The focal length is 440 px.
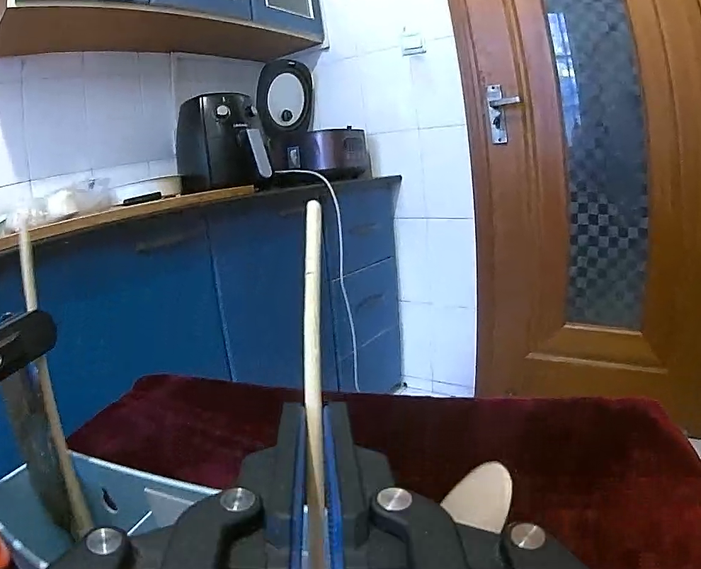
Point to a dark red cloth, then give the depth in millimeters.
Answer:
(593, 451), 288 millimeters

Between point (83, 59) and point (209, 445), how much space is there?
121.5cm

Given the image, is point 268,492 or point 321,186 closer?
point 268,492

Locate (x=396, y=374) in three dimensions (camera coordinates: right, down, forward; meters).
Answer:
(0.172, 0.333, 1.586)

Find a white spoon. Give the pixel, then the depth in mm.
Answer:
[479,494], 104 mm

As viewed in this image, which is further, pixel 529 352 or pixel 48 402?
pixel 529 352

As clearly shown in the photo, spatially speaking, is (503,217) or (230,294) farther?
(503,217)

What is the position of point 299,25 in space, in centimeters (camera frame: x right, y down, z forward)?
(-15.4, -89.8, 130.1)

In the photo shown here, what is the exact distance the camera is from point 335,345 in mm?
1241

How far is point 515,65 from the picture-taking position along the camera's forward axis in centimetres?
109.5

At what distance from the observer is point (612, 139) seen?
3.330 feet

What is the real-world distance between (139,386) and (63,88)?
1006mm

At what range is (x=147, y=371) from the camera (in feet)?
2.426

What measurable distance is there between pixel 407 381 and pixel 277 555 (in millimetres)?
1622

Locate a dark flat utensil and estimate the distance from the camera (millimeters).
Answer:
(37, 451), 157 millimeters

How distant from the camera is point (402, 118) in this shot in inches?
53.92

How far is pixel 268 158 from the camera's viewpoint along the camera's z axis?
1.096 metres

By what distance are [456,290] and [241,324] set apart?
2.550ft

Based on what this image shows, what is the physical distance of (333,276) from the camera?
47.44 inches

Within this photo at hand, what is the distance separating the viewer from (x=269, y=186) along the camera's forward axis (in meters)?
1.130
